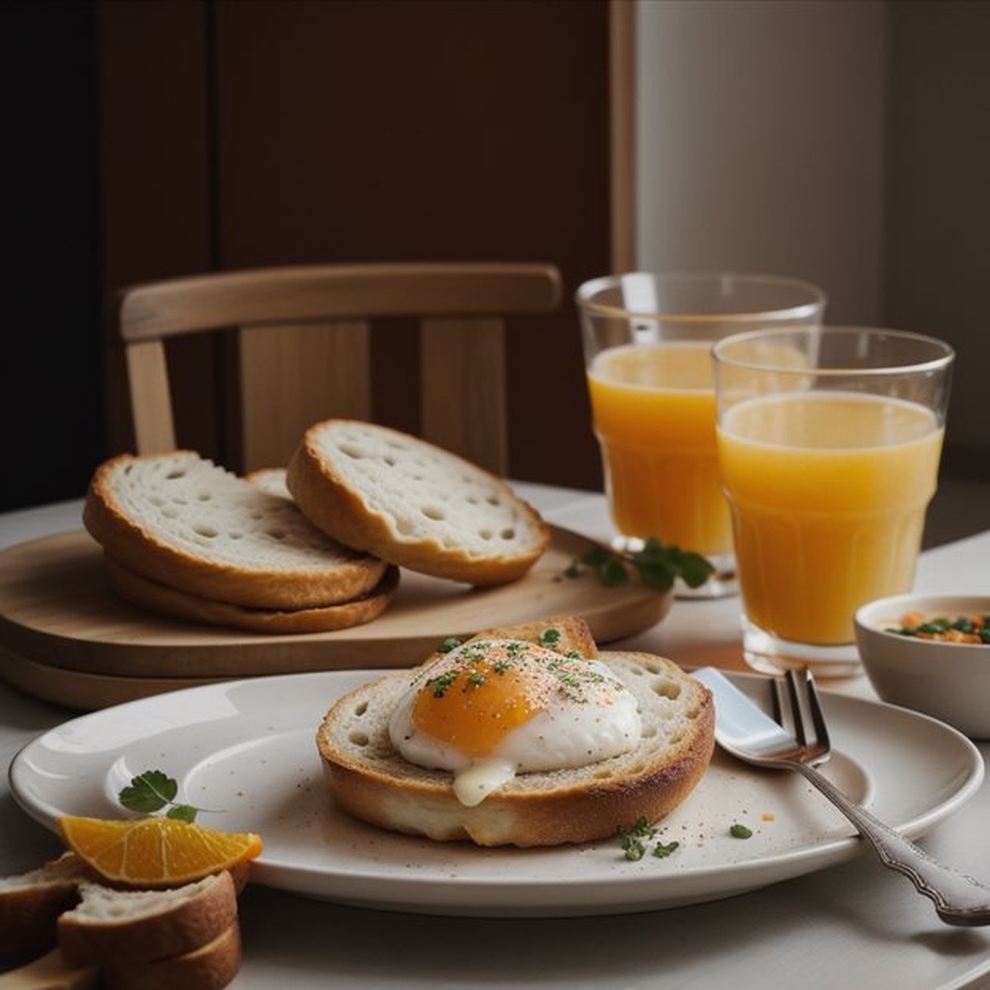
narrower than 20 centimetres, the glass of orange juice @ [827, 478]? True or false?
True

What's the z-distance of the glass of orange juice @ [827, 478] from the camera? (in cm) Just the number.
96.1

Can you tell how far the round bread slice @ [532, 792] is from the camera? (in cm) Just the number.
72.7

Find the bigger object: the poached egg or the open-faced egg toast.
open-faced egg toast

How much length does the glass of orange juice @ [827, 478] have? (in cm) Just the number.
12.2

